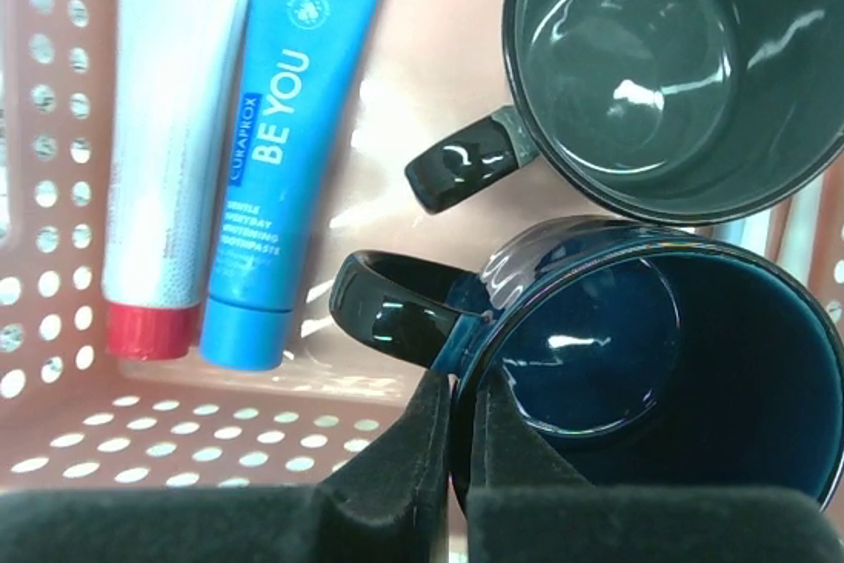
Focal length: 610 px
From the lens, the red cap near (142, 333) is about 20.6 cm away.
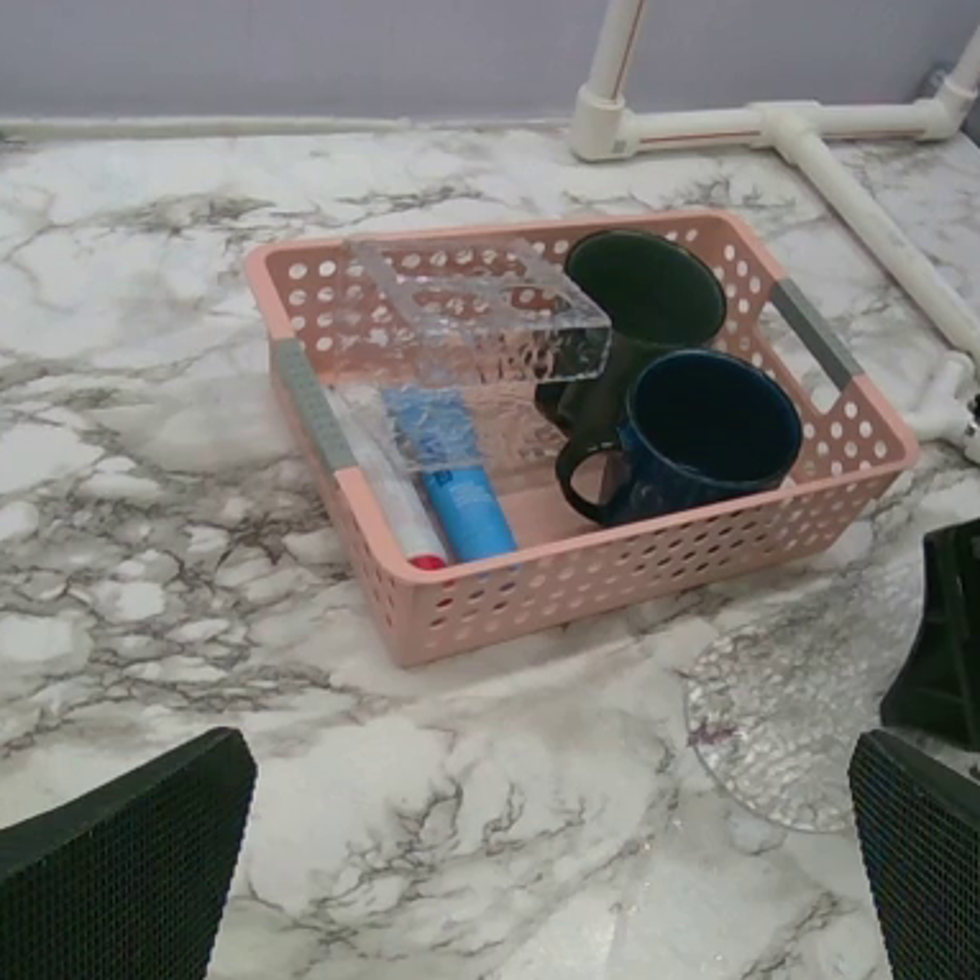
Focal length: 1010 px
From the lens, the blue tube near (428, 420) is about 52.3 cm away.
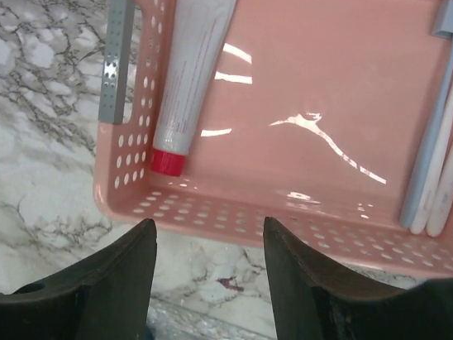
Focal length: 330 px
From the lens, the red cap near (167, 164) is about 26.3 cm away.
